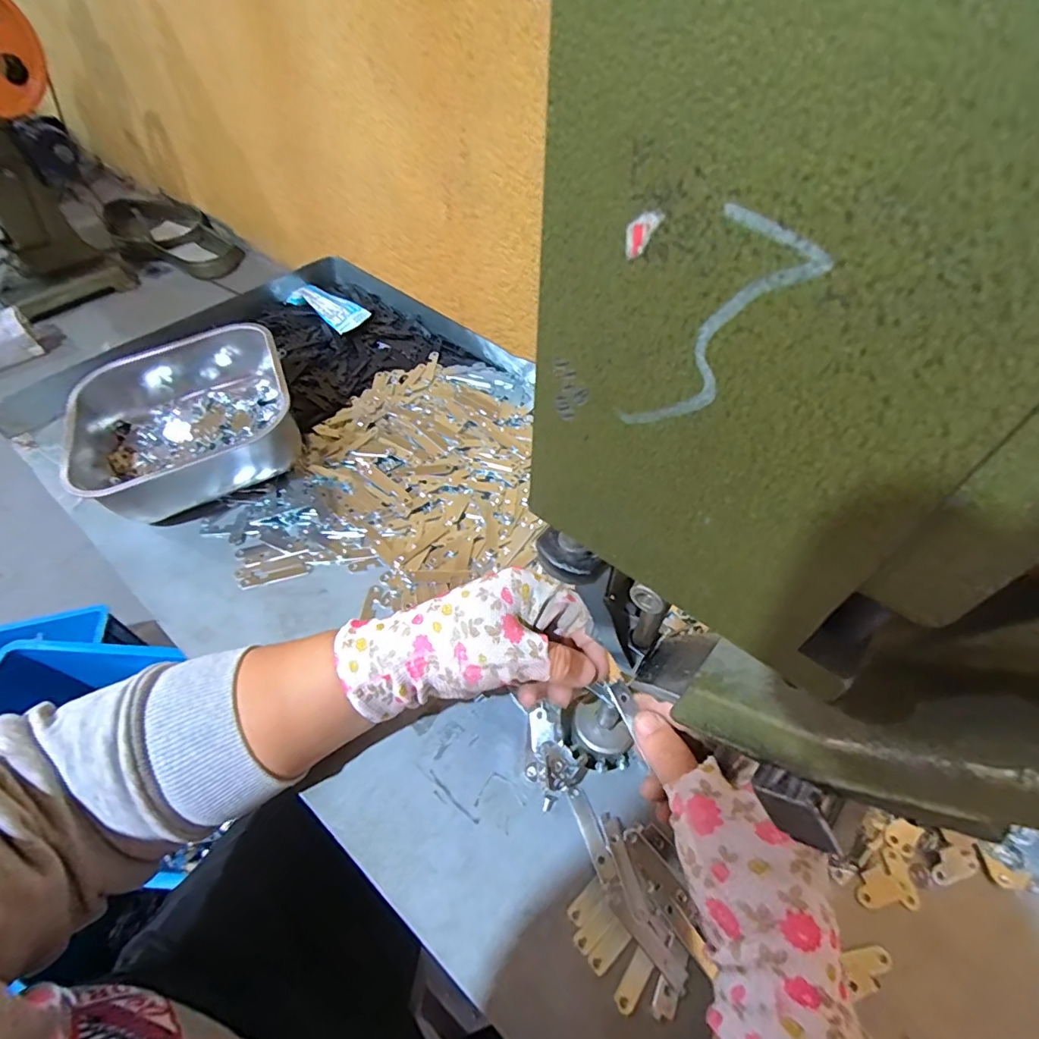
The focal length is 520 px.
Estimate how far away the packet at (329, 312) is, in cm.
61.6
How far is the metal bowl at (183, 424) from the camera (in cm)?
47.1
